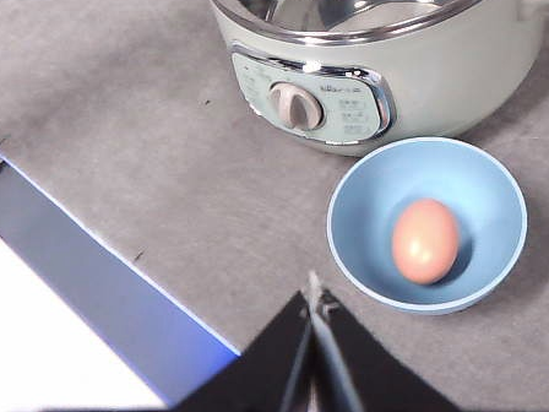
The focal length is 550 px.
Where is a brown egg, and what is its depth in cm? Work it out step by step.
Position in the image: (425, 240)
Opposite edges: (415, 282), (436, 200)
Size in the image = sqrt((436 - 415)^2 + (282 - 200)^2) = 85 px
True size: about 5.6 cm
Depth = focal length * true size / size in the image = 550 * 5.6 / 85 = 36.2 cm
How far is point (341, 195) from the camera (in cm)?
36.5
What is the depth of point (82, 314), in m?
0.430
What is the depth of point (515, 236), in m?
0.328
